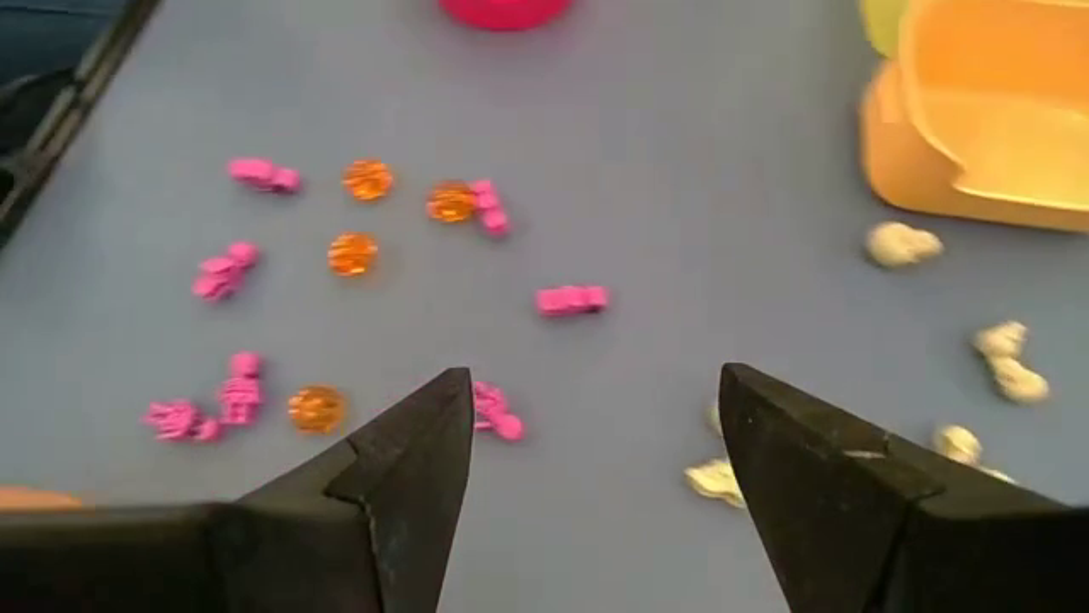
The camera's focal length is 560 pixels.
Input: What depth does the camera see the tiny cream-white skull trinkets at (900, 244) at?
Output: 11.0in
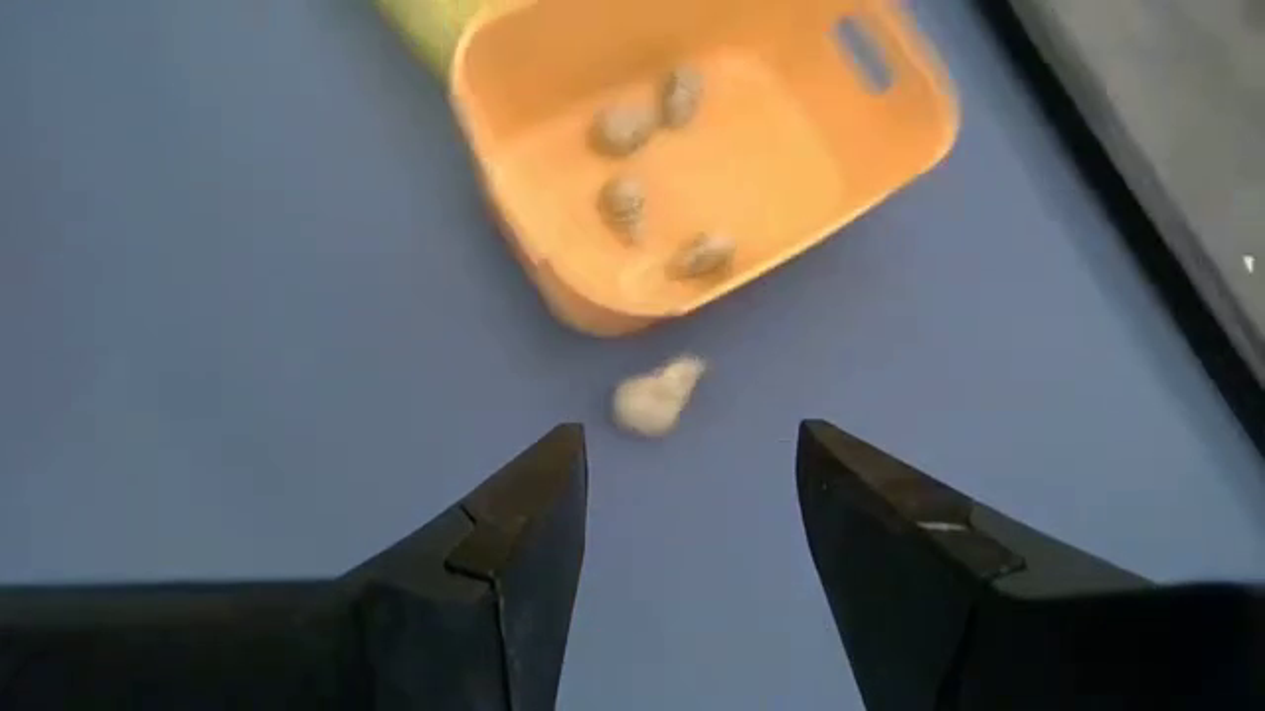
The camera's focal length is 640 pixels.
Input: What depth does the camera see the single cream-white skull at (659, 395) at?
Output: 8.3in
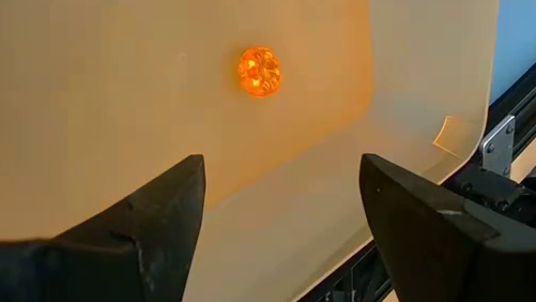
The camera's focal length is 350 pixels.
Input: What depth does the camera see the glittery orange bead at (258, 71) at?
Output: 6.7in
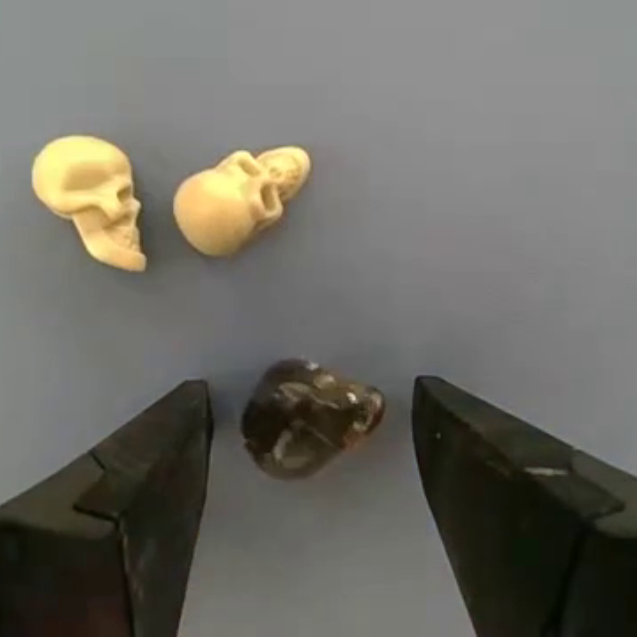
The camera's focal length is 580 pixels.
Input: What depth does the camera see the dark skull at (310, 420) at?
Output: 3.9in
